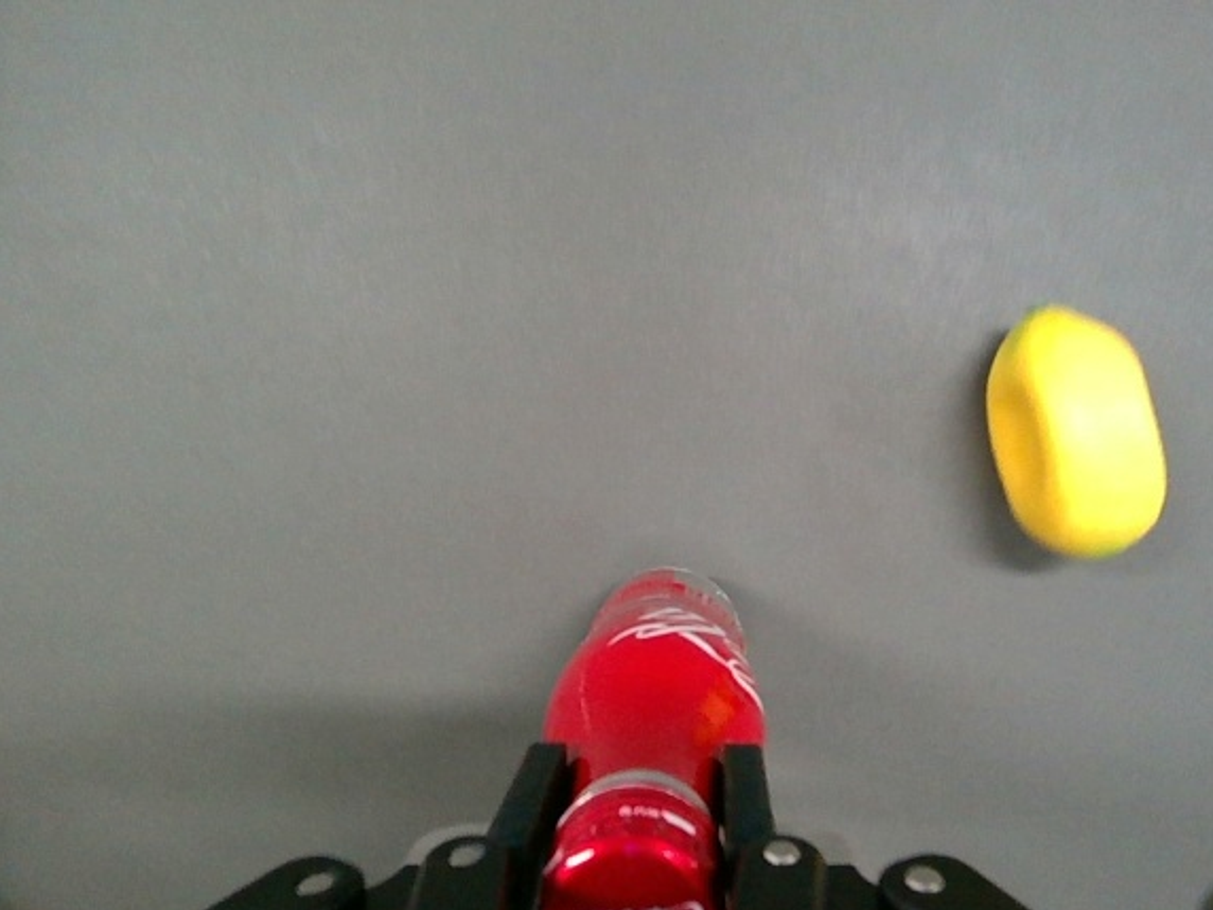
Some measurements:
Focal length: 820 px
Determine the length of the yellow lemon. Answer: 8.6 centimeters
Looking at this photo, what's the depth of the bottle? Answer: 15.9 centimeters
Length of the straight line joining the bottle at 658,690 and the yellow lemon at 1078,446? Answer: 17.7 centimeters
